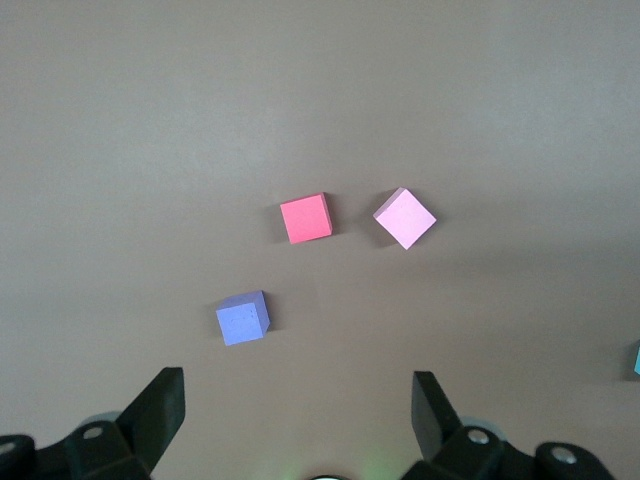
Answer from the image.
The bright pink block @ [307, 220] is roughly 6 centimeters across.
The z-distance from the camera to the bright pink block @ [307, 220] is 56 centimeters.
